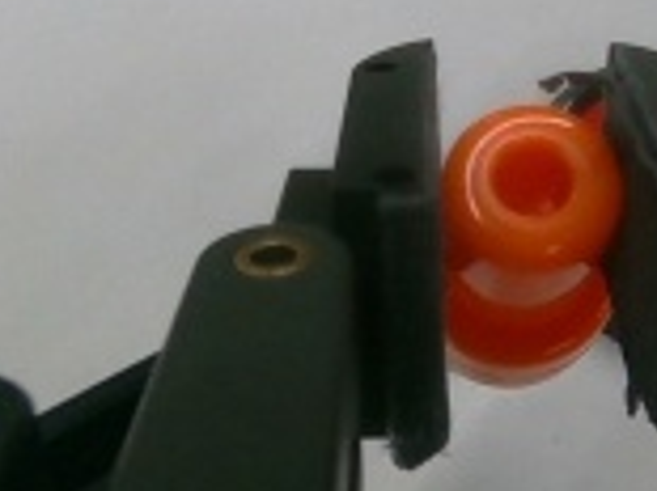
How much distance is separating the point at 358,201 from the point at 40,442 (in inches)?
1.27

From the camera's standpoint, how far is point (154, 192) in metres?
0.19

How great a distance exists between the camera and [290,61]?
8.32 inches

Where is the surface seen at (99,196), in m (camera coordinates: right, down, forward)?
(-0.045, -0.010, 0.194)

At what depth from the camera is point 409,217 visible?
81 millimetres

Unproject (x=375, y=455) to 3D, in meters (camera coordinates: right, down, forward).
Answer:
(0.009, 0.037, 0.165)

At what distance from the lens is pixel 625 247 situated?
0.10 metres

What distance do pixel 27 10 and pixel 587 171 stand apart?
0.16 metres

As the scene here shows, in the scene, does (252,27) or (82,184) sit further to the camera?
(252,27)

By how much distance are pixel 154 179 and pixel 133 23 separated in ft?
0.15

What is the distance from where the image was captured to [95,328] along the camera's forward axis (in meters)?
0.18

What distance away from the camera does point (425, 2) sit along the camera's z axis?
0.22 m

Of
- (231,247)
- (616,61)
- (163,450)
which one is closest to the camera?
(163,450)

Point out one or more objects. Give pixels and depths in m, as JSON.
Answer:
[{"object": "small orange stamp", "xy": [527, 230], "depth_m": 0.099}]

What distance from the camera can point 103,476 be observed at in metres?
0.07

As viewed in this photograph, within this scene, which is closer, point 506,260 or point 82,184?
point 506,260

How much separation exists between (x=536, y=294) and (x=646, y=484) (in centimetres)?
7.5

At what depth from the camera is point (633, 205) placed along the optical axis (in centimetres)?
9.5
